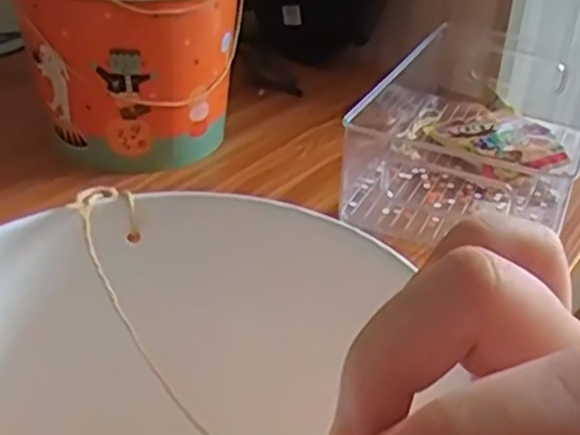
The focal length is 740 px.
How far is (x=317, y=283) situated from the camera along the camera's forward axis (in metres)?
0.27

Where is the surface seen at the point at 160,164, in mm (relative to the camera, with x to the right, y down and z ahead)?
(-94, -39, 557)

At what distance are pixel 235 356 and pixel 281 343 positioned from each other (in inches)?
0.73

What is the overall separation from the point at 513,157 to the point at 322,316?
0.33 meters

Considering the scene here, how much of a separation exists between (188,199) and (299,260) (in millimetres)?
45

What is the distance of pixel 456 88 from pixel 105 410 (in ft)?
1.65

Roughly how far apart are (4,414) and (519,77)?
54.7cm

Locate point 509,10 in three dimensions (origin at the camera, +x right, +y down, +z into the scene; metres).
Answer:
(0.191, -0.181, 0.632)

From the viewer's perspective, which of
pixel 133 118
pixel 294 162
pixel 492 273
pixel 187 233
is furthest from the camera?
pixel 294 162

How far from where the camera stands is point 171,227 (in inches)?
10.64

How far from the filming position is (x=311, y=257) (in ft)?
0.88

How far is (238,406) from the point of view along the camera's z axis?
0.941 ft

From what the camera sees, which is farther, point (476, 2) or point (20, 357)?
point (476, 2)

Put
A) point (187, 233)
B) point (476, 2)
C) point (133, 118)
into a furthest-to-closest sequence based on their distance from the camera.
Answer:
point (476, 2) > point (133, 118) > point (187, 233)

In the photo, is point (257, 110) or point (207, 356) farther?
point (257, 110)

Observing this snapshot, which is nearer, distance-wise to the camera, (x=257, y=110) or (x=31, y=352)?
(x=31, y=352)

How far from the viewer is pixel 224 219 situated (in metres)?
0.27

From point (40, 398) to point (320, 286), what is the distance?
0.371ft

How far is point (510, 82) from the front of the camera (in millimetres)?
680

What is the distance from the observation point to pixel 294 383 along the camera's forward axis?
28.3cm

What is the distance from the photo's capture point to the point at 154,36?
0.49 metres

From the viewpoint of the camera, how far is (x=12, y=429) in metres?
0.28

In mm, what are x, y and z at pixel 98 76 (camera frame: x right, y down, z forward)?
(-125, -93, 507)
